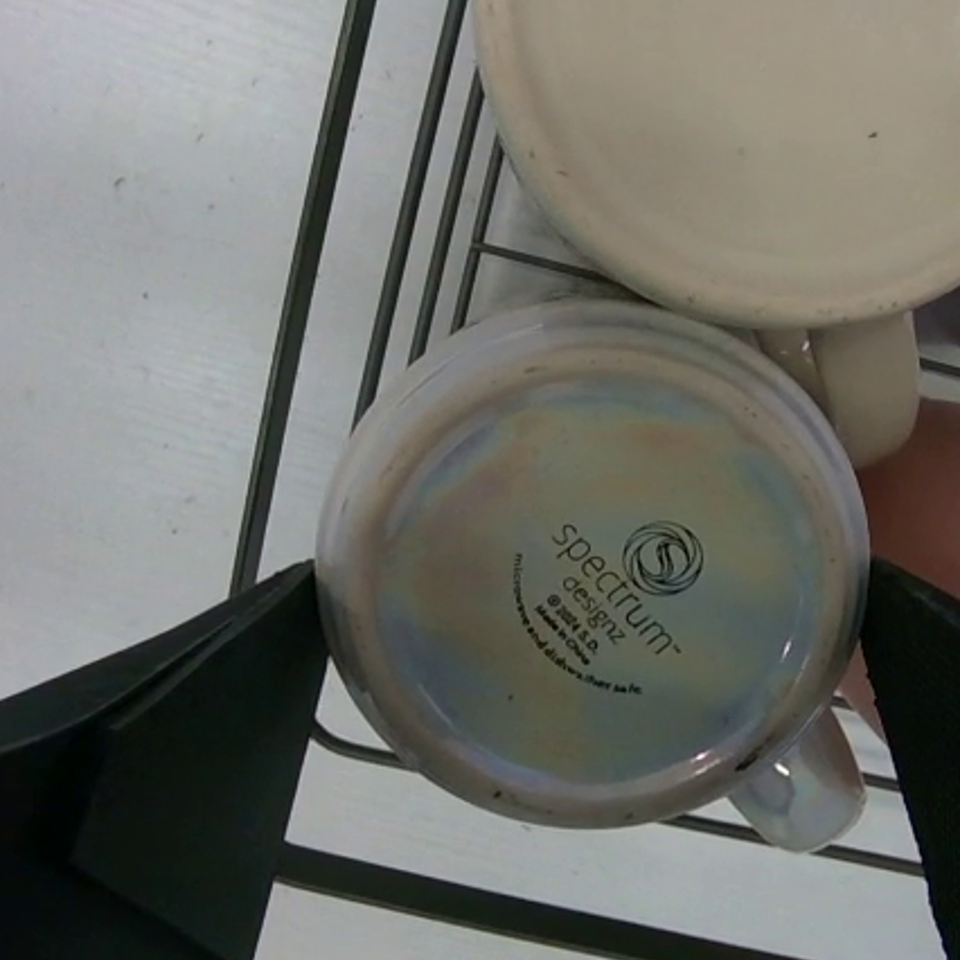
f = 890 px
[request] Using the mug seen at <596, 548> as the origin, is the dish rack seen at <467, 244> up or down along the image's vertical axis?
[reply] up
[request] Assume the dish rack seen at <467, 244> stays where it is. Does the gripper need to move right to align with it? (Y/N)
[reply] N.
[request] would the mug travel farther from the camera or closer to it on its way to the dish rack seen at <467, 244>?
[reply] farther
